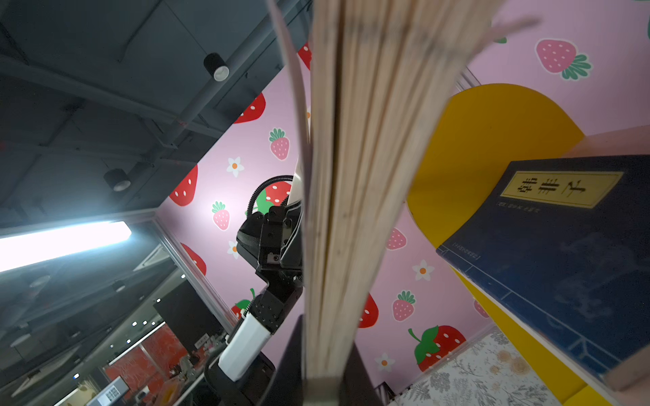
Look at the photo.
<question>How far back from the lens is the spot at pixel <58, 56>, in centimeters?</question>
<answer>Close to 175.8 centimeters.</answer>
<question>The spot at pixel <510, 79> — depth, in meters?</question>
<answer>Around 0.538 meters.</answer>
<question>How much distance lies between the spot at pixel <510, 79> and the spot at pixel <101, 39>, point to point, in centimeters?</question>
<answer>~294.3 centimeters</answer>
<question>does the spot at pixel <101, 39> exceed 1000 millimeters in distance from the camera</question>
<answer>yes</answer>
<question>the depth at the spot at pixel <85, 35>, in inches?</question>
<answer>I'd say 74.4 inches.</answer>
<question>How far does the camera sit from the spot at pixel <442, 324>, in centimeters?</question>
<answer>70.6 centimeters.</answer>
